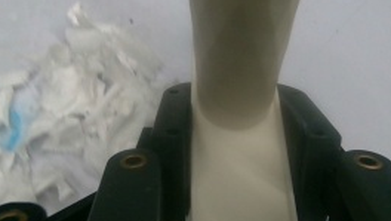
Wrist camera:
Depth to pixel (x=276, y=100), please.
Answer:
around 10.0 centimetres
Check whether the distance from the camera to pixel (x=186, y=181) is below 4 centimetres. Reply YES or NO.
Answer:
NO
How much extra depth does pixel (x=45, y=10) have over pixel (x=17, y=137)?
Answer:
around 5.0 centimetres
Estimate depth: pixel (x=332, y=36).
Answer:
around 24.9 centimetres
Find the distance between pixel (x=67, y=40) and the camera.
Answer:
around 20.1 centimetres
